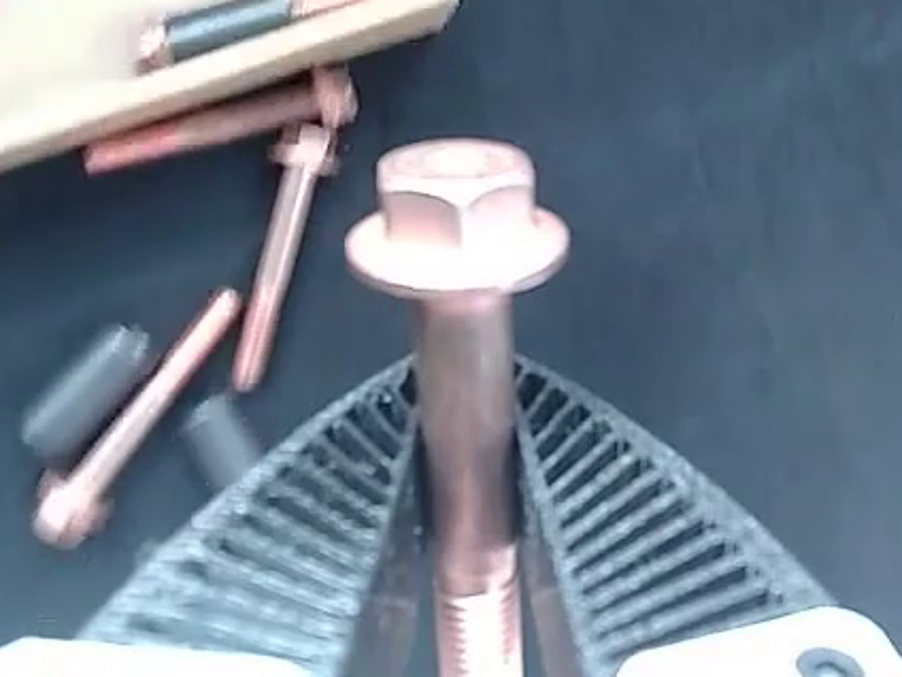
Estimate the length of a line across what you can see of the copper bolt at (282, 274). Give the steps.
True size: about 7.3 cm
Edges: (265, 369), (310, 127)
Size in pixels = sqrt((310 - 265)^2 + (369 - 127)^2) = 246 px
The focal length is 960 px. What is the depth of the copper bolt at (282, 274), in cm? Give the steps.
Depth = focal length * true size / size in pixels = 960 * 7.3 / 246 = 28.5 cm
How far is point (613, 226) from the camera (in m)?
0.299
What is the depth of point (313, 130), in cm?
28.2
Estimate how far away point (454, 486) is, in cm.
11.5
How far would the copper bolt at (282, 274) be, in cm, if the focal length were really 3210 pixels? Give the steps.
Depth = focal length * true size / size in pixels = 3210 * 7.3 / 246 = 95.3 cm
